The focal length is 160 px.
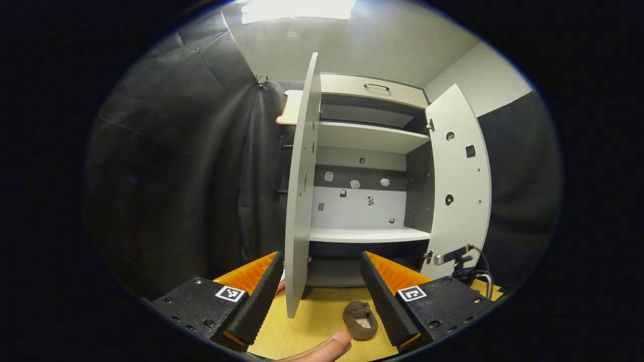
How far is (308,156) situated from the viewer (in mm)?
356

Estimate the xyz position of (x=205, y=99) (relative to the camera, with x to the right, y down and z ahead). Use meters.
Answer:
(-0.472, -0.390, 0.431)

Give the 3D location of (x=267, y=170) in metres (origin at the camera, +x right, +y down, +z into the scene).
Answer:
(-0.297, -0.083, 0.853)

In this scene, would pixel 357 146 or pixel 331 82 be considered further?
pixel 357 146

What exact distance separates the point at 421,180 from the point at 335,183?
0.426 meters

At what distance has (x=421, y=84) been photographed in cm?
164.9

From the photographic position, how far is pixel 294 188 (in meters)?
0.253

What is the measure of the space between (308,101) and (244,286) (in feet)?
1.107

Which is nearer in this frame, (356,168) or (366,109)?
(366,109)

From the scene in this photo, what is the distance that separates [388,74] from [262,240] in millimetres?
2570

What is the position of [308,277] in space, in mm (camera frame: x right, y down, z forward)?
(-46, 379, 483)

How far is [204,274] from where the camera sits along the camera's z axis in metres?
0.406

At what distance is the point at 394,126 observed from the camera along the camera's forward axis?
0.814m

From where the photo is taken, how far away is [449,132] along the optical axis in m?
0.404

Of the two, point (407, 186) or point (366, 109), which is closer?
point (366, 109)

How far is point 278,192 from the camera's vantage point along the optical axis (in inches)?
33.38

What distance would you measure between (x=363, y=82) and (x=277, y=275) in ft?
2.575

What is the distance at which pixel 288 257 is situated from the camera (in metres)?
0.237

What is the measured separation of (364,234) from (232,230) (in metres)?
0.631

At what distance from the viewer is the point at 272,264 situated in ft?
0.399

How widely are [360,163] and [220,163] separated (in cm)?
69.3
